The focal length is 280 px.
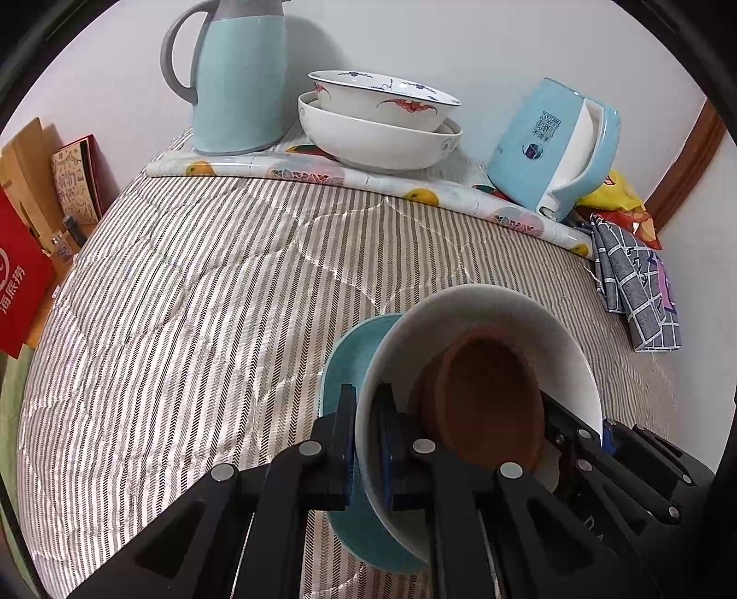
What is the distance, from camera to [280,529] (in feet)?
0.16

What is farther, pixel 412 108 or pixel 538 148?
pixel 538 148

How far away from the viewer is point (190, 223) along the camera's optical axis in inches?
8.61

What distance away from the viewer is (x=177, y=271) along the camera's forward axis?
0.20 metres

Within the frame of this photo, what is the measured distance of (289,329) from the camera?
18.8 centimetres

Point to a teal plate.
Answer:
(346, 364)

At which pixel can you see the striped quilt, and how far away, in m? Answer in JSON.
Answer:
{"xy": [184, 300], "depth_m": 0.185}

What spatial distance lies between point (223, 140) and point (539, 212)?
1.350 feet

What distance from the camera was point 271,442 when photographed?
150mm

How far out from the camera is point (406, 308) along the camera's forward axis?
0.21m

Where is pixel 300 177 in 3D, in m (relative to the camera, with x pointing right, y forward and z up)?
(-0.065, 0.258, 0.145)

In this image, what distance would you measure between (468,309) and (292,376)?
114 mm

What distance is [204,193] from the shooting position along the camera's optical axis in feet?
0.79

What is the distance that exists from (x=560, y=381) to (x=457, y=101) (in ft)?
1.05

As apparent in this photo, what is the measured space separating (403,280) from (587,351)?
0.22 meters

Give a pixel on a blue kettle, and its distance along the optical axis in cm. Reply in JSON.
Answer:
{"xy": [553, 148], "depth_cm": 24.4}

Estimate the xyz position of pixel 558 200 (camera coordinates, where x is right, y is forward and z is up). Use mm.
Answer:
(252, 278, 154)

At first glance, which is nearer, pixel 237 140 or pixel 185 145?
pixel 237 140

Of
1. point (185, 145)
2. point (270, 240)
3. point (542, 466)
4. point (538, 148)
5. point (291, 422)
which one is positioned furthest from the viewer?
point (185, 145)

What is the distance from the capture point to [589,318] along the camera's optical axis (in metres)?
0.26

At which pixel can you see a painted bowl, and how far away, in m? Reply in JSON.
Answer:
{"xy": [383, 95], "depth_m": 0.195}

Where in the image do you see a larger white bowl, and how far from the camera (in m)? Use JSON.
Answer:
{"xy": [378, 138], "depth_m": 0.222}

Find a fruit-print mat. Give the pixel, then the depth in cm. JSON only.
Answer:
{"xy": [323, 173], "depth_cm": 25.6}
